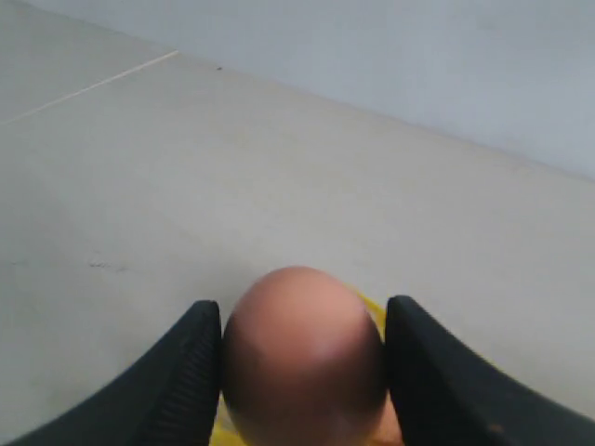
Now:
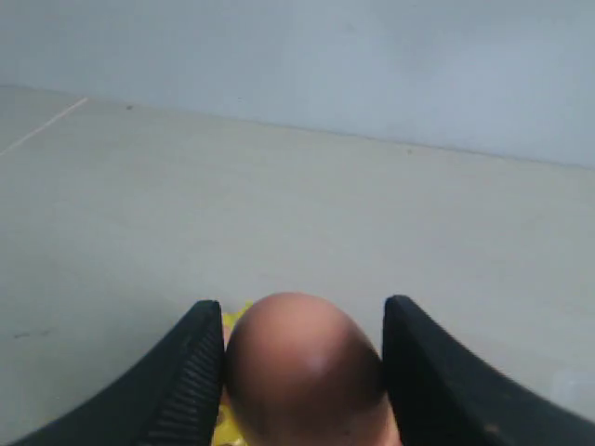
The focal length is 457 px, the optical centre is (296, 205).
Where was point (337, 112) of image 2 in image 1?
[449, 109]
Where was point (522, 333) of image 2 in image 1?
out of view
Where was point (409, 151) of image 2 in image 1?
[523, 164]
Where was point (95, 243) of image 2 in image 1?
[181, 191]
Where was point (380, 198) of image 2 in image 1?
[489, 206]
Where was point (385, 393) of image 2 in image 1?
on the gripper
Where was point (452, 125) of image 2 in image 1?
[580, 145]
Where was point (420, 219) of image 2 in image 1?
[534, 237]
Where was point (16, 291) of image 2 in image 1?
[99, 221]
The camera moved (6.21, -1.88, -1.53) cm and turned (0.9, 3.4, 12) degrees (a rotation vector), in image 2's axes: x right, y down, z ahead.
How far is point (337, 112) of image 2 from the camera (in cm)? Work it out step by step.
Match in image 1: (449, 109)
Lens distortion: small
Corrected for the turn = (449, 109) rotated by (-0.9, -3.4, -12) degrees = (397, 92)
Disparity in x = 397 - 337 = 60 px
Pixels from centre = 397 - 296 = 101 px
Depth = (focal length * move right - pixels from centre * move ahead) / disparity = (457 * 6.21 - 101 * (-1.53)) / 60 = (2837.97 - (-154.53)) / 60 = 2992.5 / 60 = 49.9 cm
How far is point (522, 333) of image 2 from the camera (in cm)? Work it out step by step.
Match in image 1: out of view, so can't triangulate
Depth by eye: about 29.6 cm
